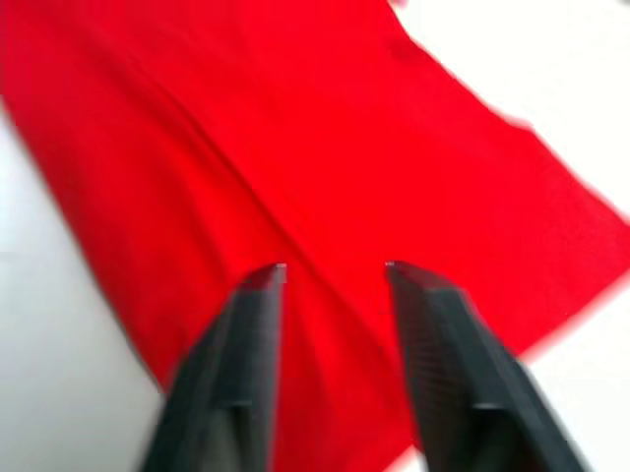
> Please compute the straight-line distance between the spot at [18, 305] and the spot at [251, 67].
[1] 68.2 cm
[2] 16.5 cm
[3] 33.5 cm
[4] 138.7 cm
[2] 16.5 cm
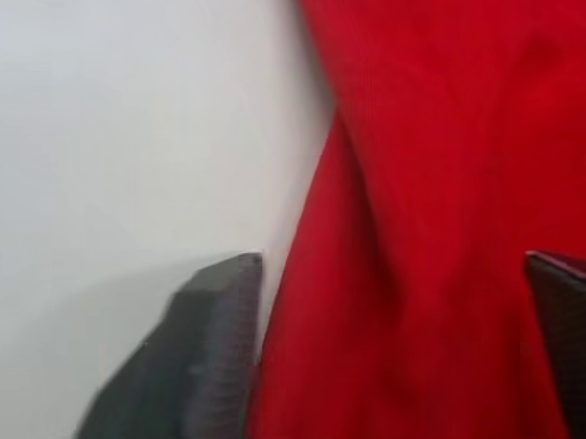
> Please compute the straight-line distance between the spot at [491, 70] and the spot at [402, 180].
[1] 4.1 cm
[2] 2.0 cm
[1] 4.1 cm
